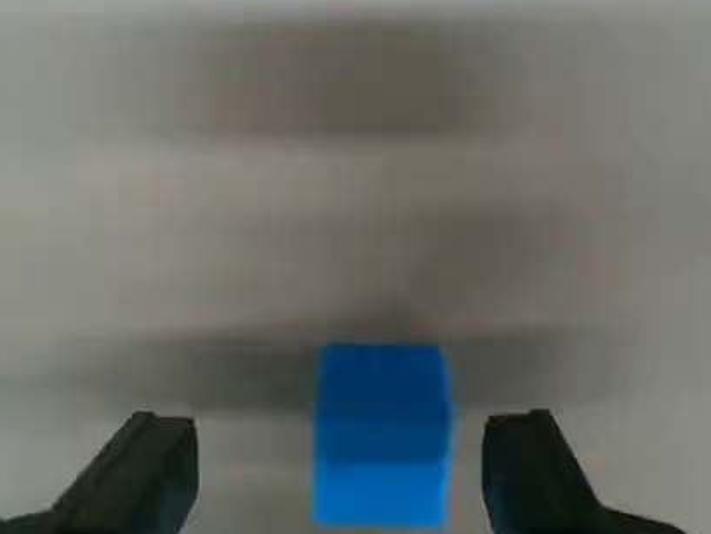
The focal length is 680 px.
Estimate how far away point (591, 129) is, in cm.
17.6
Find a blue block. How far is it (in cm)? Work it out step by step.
Position in the image: (385, 406)
Opposite edges: (380, 527), (385, 346)
Apparent size = sqrt((385 - 380)**2 + (527 - 346)**2) = 181 px
True size ~ 4.7 cm
Distance from the camera = focal length * true size / apparent size = 680 * 4.7 / 181 = 17.7 cm
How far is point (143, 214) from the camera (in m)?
0.182
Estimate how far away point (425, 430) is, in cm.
16.3
